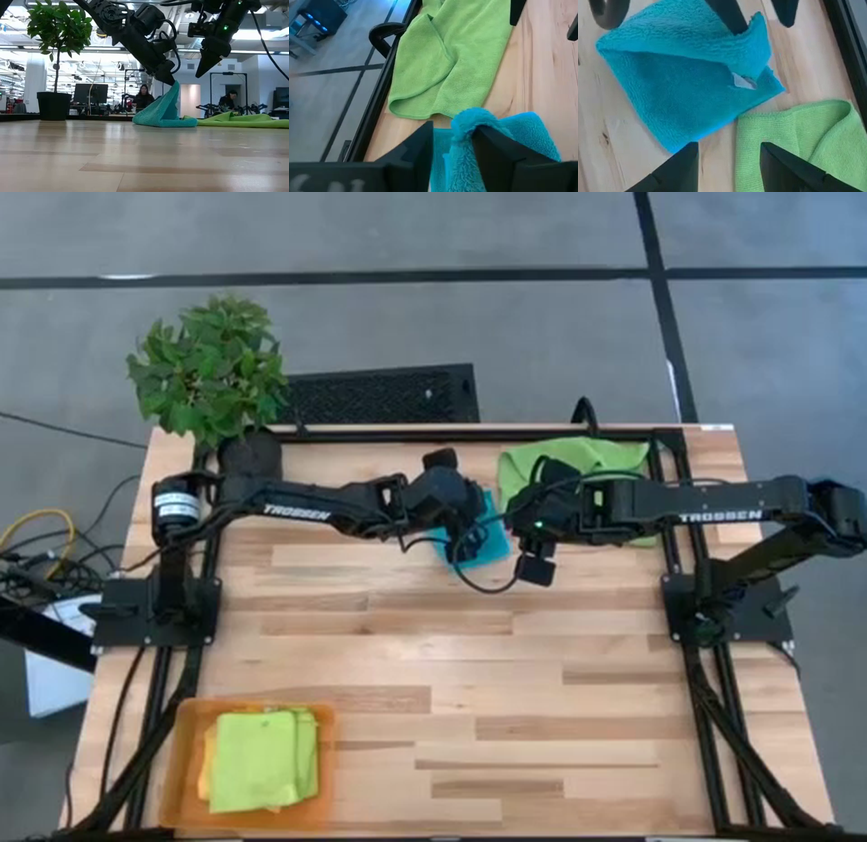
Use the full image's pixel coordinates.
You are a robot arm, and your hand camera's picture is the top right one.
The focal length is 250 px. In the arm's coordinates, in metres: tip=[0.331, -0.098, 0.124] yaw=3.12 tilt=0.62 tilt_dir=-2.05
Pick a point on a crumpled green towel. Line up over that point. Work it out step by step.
Crumpled green towel: at (843, 152)
Going straight down, the gripper lands at: (671, 153)
Offset right in the image ~ 0.198 m
Offset up in the image ~ 0.003 m
Image right, in the arm's axes = (cos(yaw), sin(yaw)) = (cos(3.12), sin(3.12)) = (-1.000, 0.022)
Image up, in the arm's axes = (-sin(yaw), cos(yaw)) = (-0.022, -1.000)
Move = offset right * image right + offset up * image up = 0.198 * (-1.000, 0.022) + 0.003 * (-0.022, -1.000) = (-0.198, 0.001) m
Target = tip + move = (0.331, -0.098) + (-0.198, 0.001) = (0.133, -0.097) m
Length of the move = sqrt((-0.198)**2 + 0.001**2) = 0.198 m
Lined up before moving (within 0.02 m)? 0.198 >= 0.02, so no
